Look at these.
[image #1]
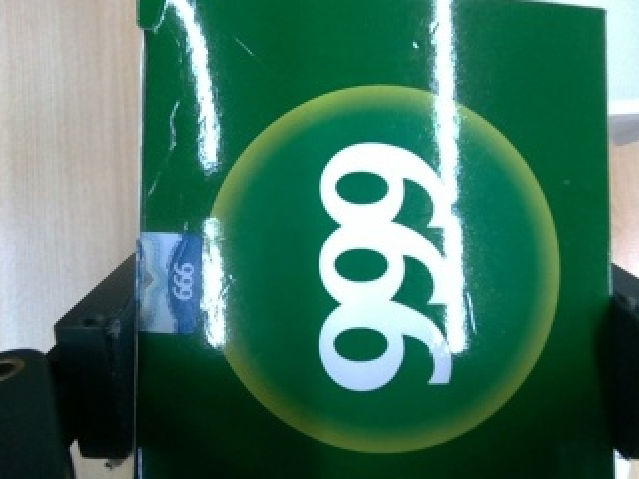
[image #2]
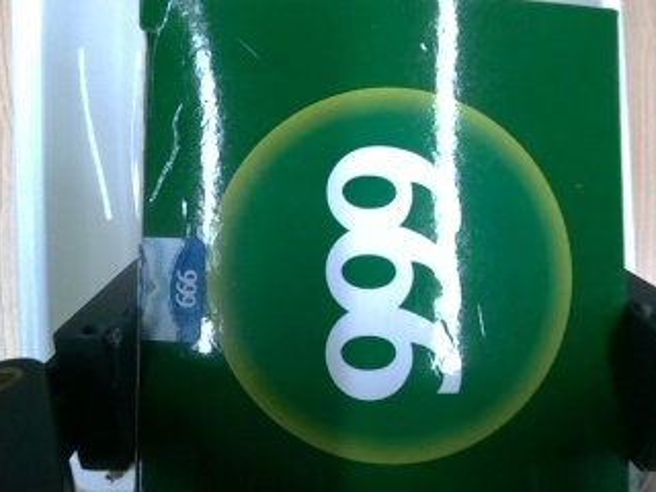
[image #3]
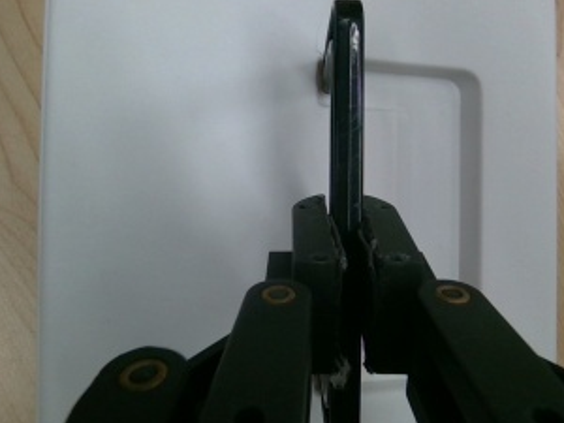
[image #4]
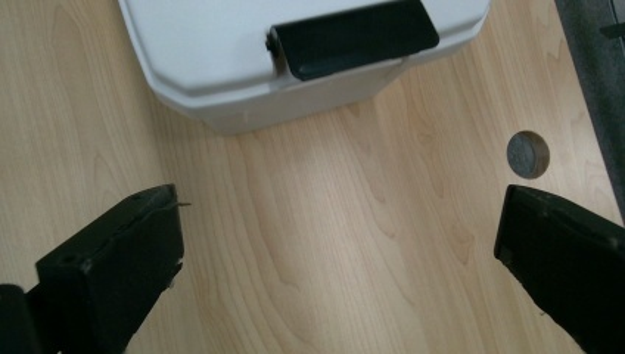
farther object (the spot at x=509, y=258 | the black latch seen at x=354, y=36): black latch seen at x=354, y=36
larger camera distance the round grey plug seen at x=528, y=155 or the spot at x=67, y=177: round grey plug seen at x=528, y=155
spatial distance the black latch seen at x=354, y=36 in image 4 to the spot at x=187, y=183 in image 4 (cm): 19.0
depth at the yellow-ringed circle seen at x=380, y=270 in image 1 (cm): 5.8
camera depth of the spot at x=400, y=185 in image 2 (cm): 5.9
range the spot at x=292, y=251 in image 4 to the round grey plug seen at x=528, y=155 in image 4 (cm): 25.8
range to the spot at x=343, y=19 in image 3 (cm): 8.5
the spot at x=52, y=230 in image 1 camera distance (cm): 24.5
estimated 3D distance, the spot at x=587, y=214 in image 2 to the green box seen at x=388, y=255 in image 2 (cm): 2.9
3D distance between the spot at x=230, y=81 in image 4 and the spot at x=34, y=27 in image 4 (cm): 23.7
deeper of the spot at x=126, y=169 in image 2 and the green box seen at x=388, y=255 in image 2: spot at x=126, y=169 in image 2
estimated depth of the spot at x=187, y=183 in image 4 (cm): 26.8
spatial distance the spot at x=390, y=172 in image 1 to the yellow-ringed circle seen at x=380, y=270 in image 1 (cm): 1.3
